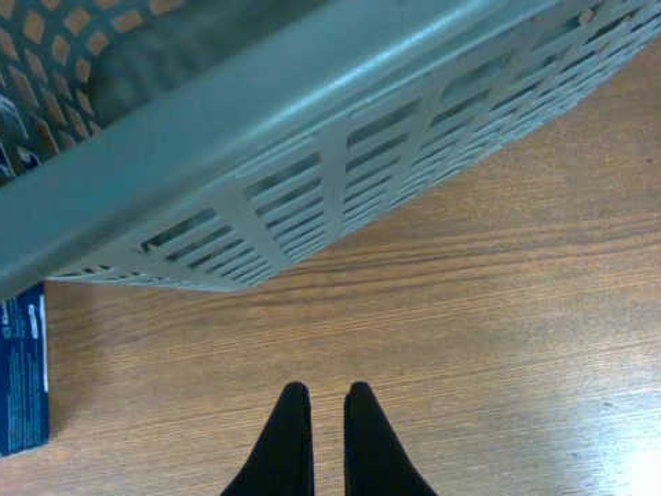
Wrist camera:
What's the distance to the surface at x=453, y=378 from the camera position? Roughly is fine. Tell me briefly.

32 centimetres.

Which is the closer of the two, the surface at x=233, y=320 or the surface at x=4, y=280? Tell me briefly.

The surface at x=4, y=280, I think.

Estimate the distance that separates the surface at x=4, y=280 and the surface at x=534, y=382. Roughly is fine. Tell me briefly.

Somewhere around 33 centimetres.

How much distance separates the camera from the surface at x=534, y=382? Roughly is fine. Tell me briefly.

Somewhere near 32 centimetres.

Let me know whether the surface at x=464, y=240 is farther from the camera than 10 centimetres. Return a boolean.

true

